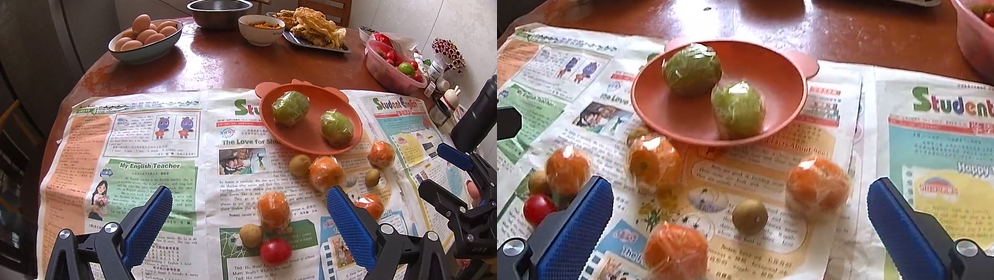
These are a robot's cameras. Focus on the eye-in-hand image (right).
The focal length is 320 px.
How much jaw opening does the small brown-green fruit at 750,216 require? [mm]
23 mm
what depth is the bare table at 743,16 at
[A] 46 mm
[B] 96 mm
[C] 201 mm
[D] 418 mm
[D]
What's the 3D distance the orange plate at 660,109 to the bare table at 743,16?
[A] 193 mm
[B] 305 mm
[A]
Camera distance of the small brown-green fruit at 750,216?
[A] 187 mm
[B] 275 mm
[C] 404 mm
[A]
